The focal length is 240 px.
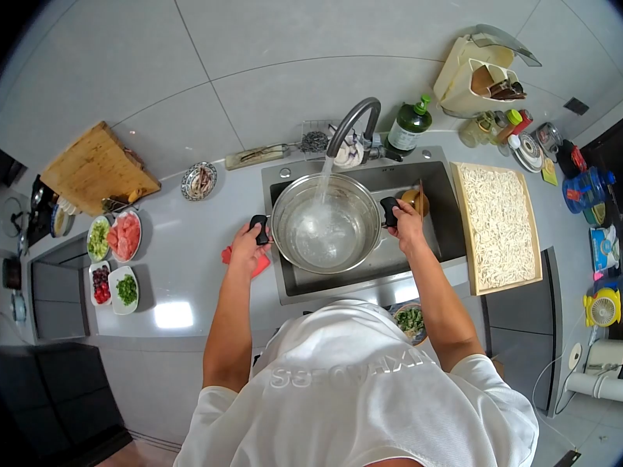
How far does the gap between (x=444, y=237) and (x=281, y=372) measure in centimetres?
76.4

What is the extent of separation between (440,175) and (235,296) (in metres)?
0.780

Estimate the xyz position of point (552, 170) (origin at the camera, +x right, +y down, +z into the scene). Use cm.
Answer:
(115.2, -31.3, 67.3)

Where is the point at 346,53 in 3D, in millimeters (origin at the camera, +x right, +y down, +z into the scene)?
(70, -408, 425)

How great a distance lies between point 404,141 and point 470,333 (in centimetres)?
57.5

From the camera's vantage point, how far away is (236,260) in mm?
494

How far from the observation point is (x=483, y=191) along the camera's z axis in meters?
0.704

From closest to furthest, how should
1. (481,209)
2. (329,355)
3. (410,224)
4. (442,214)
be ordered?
(329,355), (410,224), (481,209), (442,214)

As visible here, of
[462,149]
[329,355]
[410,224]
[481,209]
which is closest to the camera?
[329,355]

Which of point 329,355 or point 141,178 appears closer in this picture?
point 329,355

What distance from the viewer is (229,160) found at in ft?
2.490

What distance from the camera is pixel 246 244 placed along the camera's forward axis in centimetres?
52.0

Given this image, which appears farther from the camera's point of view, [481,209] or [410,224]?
[481,209]

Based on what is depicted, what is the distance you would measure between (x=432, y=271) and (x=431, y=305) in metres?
0.070

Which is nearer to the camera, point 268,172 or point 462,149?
point 268,172

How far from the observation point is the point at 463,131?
29.76 inches

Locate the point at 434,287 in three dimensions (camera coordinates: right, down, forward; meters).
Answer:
(0.247, 0.110, 0.429)

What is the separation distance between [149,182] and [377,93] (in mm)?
777

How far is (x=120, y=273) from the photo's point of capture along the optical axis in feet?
2.099

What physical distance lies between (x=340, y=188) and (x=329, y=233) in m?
0.137

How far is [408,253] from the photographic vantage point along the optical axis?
0.497m

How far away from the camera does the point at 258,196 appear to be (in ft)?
2.485

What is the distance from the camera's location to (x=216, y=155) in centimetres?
74.2
